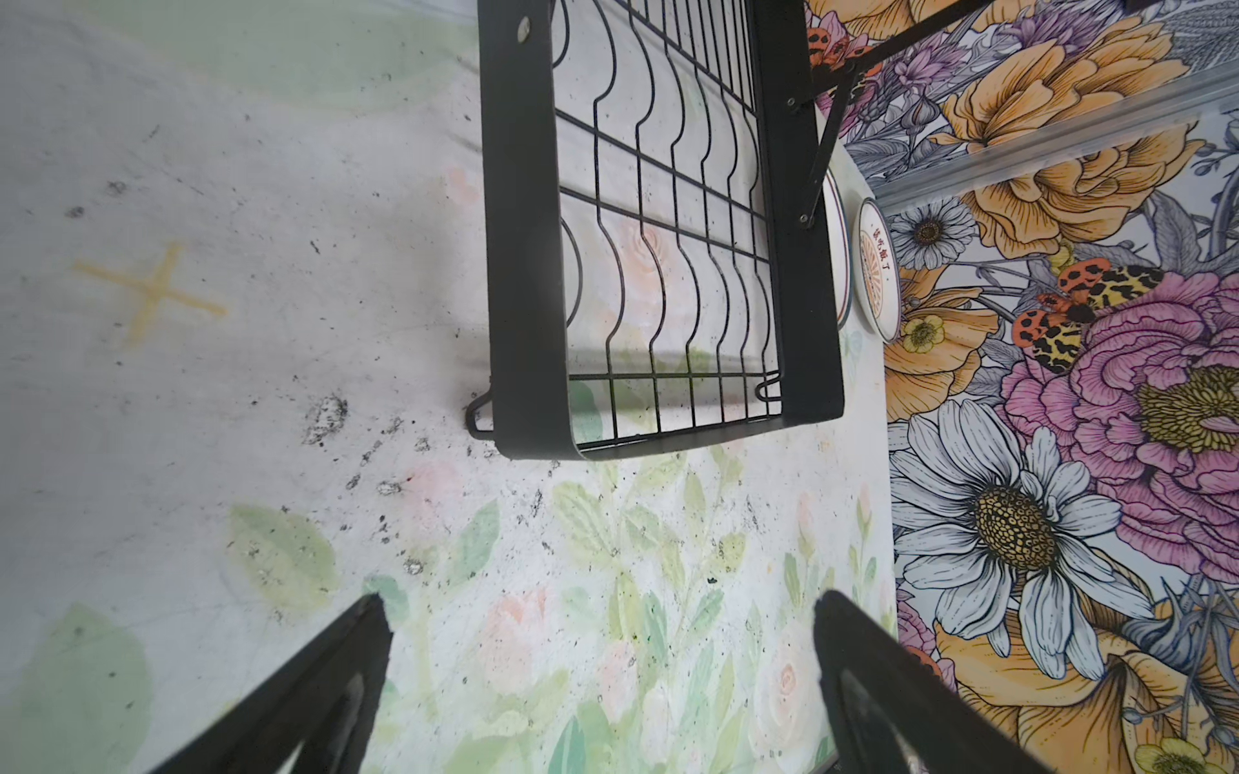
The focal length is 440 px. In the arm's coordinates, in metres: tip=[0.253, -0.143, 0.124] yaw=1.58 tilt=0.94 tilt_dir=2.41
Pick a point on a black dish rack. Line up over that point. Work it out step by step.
Black dish rack: at (664, 337)
Spot straight below the gripper: (408, 547)
Gap right in the picture ≈ 0.151 m
Gap up in the picture ≈ 0.105 m
Picture right, in the arm's axes = (cos(yaw), sin(yaw)) = (cos(1.58), sin(1.58)) = (-0.009, 1.000)
Picture up, in the arm's axes = (-sin(yaw), cos(yaw)) = (-1.000, -0.009)
Move = gap right · picture right + gap up · picture up = 0.151 · (-0.009, 1.000) + 0.105 · (-1.000, -0.009) = (-0.106, 0.150) m
Goal = tip + move = (0.253, -0.143) + (-0.106, 0.150) = (0.147, 0.007) m
Distance to move = √((-0.106)² + 0.150²) = 0.184 m
Lined up before the move (within 0.02 m)? 0.184 ≥ 0.02, so no
